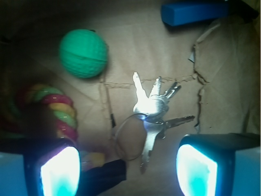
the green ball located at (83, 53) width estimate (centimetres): 3.8
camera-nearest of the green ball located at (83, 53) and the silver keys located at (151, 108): green ball
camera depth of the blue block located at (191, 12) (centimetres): 11.6
